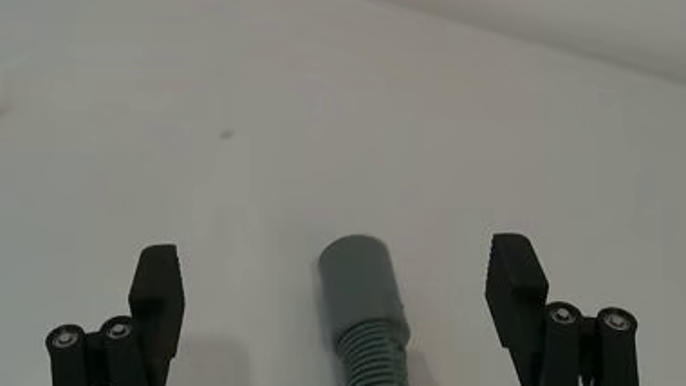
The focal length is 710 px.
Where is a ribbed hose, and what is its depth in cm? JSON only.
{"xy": [372, 354], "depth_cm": 22.7}
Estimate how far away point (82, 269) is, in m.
0.276
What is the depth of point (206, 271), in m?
0.280
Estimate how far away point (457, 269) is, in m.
0.292
